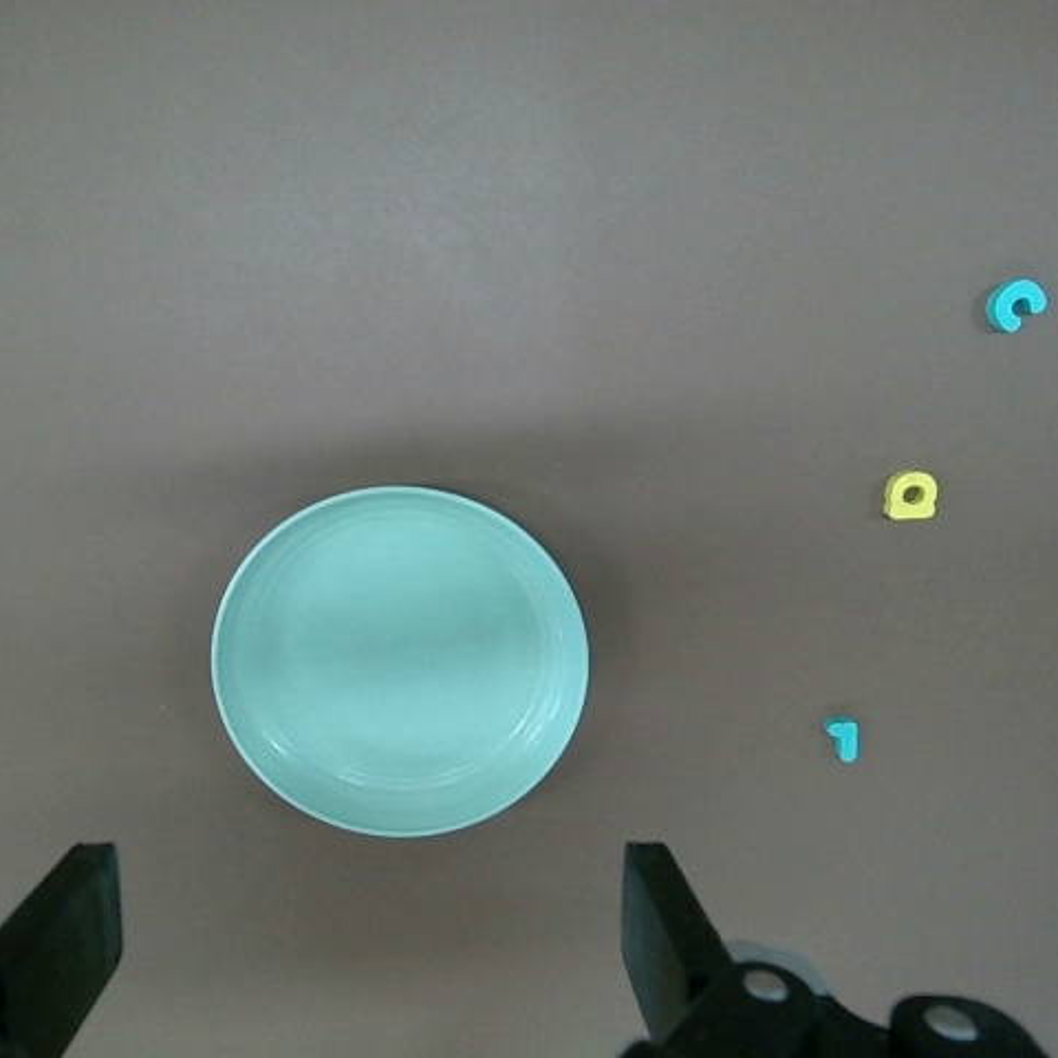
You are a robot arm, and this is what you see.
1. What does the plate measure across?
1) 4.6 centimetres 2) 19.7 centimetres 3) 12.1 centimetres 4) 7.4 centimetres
2
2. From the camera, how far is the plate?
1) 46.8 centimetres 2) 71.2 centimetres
1
